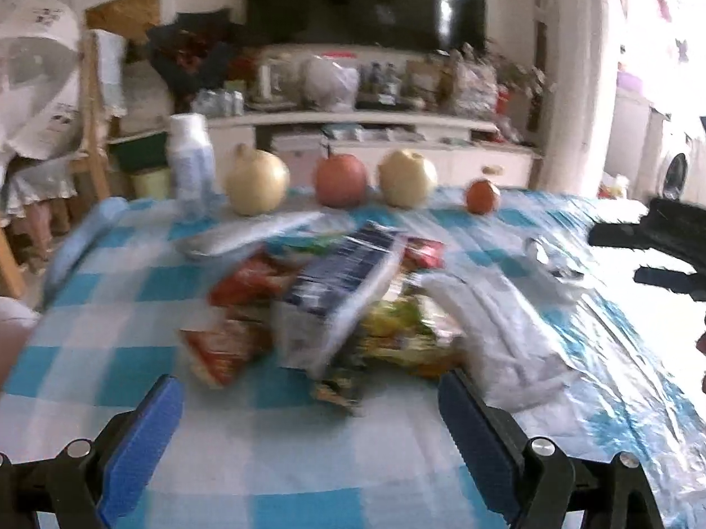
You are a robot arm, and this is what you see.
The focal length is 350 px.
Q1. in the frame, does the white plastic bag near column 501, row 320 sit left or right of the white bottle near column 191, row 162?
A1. right

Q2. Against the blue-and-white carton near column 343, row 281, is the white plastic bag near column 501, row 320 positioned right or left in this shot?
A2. right

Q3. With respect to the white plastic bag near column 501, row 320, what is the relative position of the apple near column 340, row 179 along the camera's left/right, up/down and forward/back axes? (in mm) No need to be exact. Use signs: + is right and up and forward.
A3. [-102, 156, 192]

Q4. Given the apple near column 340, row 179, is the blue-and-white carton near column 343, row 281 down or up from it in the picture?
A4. down

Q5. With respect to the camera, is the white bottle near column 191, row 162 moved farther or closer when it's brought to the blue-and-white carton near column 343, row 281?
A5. closer

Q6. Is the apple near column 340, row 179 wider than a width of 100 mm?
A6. No

